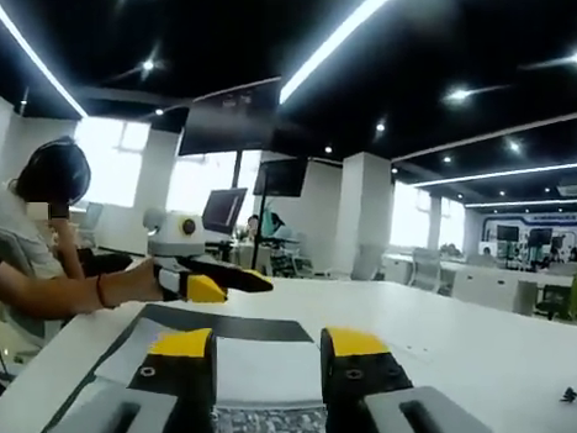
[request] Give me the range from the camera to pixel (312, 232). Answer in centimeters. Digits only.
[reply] 518.3
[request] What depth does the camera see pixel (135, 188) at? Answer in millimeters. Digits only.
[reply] 4216
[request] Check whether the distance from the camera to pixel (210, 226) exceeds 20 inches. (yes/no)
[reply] Yes
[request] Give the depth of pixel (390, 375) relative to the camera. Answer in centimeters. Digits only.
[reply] 7.0
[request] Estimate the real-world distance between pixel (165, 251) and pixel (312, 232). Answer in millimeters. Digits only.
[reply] 4920
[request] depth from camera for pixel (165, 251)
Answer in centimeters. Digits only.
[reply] 31.2
